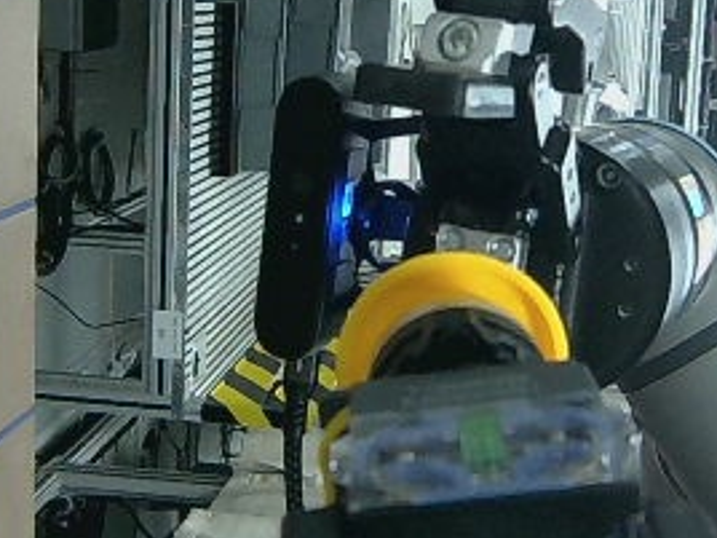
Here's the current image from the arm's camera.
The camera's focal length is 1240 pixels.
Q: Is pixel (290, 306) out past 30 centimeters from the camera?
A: yes
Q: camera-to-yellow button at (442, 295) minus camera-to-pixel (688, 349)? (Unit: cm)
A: -21.8
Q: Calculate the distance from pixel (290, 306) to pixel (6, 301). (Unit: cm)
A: 93.9
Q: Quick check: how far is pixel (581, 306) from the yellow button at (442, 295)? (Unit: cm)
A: 12.1
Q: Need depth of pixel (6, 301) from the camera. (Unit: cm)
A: 124.7
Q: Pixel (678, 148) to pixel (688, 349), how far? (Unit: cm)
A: 7.1
